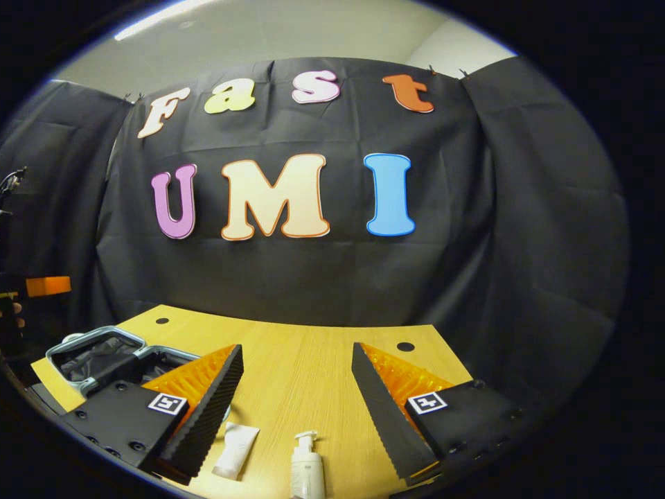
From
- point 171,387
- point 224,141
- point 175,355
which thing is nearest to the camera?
point 171,387

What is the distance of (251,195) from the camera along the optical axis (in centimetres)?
68.9

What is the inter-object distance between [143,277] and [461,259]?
52.63 inches

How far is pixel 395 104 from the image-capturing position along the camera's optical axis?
67.6cm

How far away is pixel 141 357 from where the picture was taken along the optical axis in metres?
0.32

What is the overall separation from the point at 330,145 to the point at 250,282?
2.016 ft

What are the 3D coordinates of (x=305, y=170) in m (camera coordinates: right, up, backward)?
(-0.083, 0.300, -0.690)

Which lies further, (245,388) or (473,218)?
(473,218)

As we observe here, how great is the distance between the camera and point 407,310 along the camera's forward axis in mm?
744

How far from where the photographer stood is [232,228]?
2.295 feet

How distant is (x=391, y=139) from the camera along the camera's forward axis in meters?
0.69

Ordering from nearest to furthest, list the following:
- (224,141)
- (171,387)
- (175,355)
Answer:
(171,387) < (175,355) < (224,141)

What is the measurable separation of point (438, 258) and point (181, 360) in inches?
33.28

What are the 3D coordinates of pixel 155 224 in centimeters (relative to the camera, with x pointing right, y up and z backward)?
(-72.0, 12.5, -69.1)

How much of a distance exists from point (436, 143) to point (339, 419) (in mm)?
984

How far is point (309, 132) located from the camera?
2.241ft

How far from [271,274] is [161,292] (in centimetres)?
53.9

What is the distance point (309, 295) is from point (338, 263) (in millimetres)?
160

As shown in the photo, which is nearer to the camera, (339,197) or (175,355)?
(175,355)

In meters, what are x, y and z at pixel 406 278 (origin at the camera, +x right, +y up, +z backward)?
(0.257, -0.109, -0.730)

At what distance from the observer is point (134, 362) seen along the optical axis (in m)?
0.29

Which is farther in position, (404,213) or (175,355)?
(404,213)

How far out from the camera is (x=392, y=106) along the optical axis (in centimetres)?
67.6
